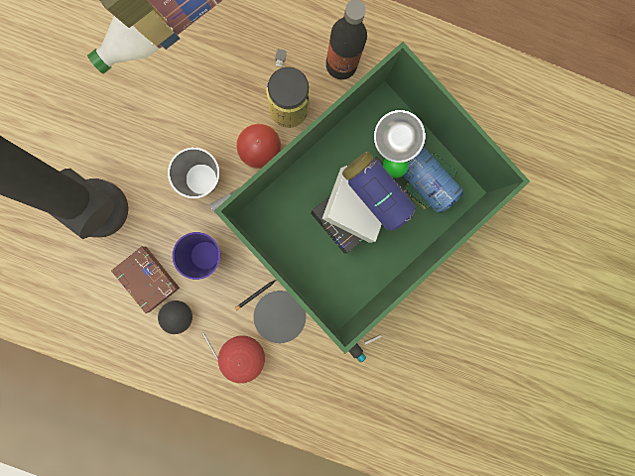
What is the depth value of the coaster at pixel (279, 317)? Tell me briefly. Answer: 39.8 inches or so.
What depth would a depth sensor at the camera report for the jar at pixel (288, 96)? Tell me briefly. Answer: 35.0 inches, roughly.
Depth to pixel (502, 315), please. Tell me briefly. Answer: Around 40.7 inches.
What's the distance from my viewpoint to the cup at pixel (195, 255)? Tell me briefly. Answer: Somewhere near 39.7 inches.
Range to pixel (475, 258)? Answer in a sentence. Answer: The camera is 40.7 inches from pixel (475, 258).
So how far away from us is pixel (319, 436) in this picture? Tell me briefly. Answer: Estimated at 39.8 inches.
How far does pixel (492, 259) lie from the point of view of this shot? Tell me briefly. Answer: Close to 40.8 inches.
